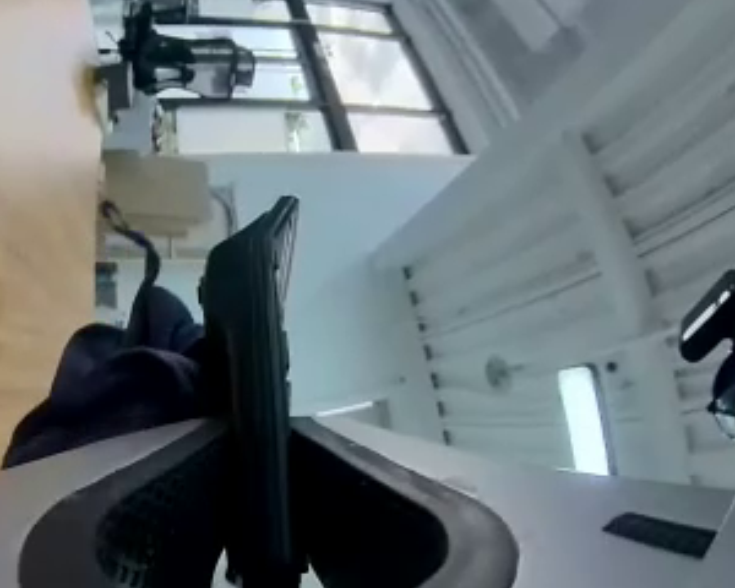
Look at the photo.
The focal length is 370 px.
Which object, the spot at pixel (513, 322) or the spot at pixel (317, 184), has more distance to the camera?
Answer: For the spot at pixel (513, 322) versus the spot at pixel (317, 184), the deeper object is the spot at pixel (317, 184).
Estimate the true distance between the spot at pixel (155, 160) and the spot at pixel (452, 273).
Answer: Taking depth into account, the spot at pixel (155, 160) and the spot at pixel (452, 273) are 2.49 m apart.
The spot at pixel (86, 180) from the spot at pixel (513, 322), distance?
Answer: The distance from the spot at pixel (86, 180) to the spot at pixel (513, 322) is 2.46 m.
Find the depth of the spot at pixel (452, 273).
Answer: The photo places the spot at pixel (452, 273) at a depth of 2.92 m.
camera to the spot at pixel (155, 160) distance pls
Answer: In camera coordinates, the spot at pixel (155, 160) has a depth of 2.46 m.
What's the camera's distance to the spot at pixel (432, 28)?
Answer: The scene depth at the spot at pixel (432, 28) is 4.86 m.
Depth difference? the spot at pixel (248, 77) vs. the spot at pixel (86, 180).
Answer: The depth of the spot at pixel (248, 77) exceeds that of the spot at pixel (86, 180) by 1.44 m.
